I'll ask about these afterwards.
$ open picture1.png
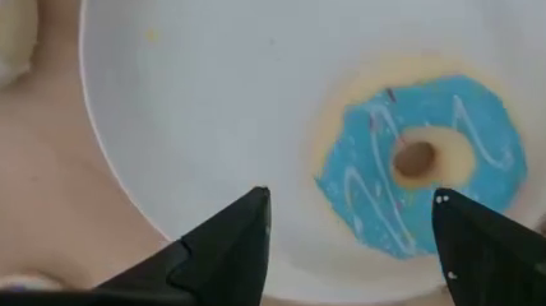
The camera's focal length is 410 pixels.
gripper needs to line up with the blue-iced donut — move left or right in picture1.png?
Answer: right
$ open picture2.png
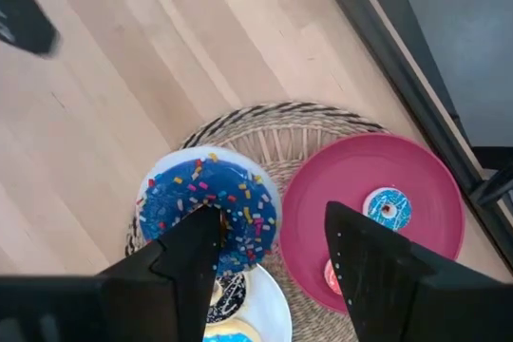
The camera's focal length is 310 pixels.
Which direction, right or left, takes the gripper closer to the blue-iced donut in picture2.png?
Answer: right
